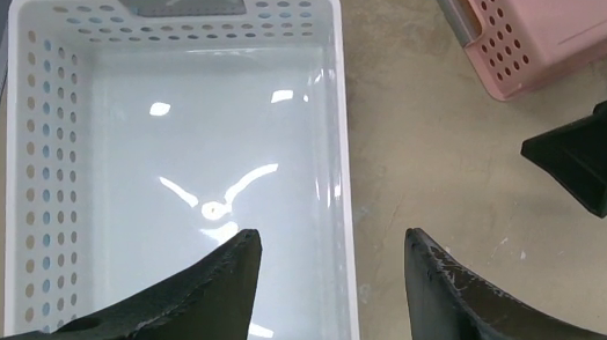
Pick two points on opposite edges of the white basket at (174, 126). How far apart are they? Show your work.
True size ≈ 20.8 cm
Opposite edges: (7, 212), (350, 206)
Apparent size = √((350 − 7)² + (212 − 206)²) = 343 px
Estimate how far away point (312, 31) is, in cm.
35.5
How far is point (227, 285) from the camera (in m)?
0.106
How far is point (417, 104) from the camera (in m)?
0.419
